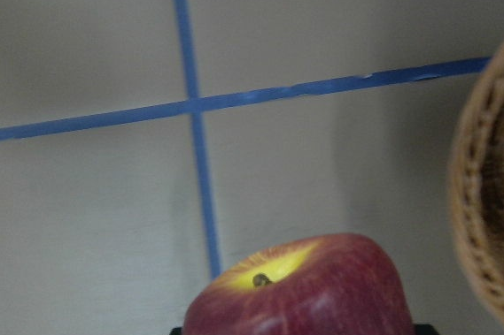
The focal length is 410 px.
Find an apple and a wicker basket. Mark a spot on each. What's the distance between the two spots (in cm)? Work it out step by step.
Apple: at (305, 324), depth ~ 10.3 cm
Wicker basket: at (501, 153), depth ~ 29.0 cm
Difference in the image plane ~ 16.6 cm
Depth difference = 29.0 - 10.3 = 18.7 cm
Straight-line distance = sqrt(difference in the image plane**2 + depth difference**2) = sqrt(16.6**2 + 18.7**2) = 25.0 cm
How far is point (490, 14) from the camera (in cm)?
28.2
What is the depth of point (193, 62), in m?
0.303
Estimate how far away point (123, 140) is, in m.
0.317
